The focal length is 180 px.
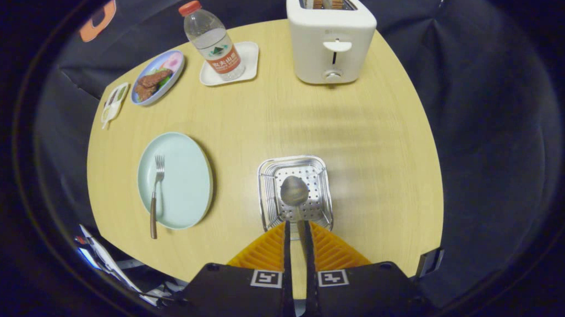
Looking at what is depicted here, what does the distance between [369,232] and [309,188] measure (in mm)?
142

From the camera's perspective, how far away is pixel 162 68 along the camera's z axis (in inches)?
14.28

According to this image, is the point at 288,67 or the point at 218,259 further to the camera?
the point at 288,67

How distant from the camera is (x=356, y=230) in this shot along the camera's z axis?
255 mm

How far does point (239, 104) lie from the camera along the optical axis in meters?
0.324

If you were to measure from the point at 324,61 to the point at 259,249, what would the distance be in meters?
0.281

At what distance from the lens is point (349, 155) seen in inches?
11.02

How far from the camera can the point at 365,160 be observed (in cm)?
27.5

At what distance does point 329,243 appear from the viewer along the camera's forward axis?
104mm

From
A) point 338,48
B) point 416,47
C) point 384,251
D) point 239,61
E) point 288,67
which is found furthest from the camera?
point 416,47

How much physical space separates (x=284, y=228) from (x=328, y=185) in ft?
0.495

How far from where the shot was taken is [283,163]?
0.285 metres

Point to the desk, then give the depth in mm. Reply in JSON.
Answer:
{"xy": [271, 122], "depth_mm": 309}

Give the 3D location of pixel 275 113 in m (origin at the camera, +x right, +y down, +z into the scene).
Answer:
(-0.013, -0.091, 0.310)

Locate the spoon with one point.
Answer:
(294, 192)

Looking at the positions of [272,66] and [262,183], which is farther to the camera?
[272,66]

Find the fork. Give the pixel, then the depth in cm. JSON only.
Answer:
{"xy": [154, 196], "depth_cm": 29.0}

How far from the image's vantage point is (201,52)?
0.224 m

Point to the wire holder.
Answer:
[271,188]

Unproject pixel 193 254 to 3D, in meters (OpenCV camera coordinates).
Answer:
(-0.189, 0.228, 0.277)

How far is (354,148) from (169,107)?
42.2 centimetres
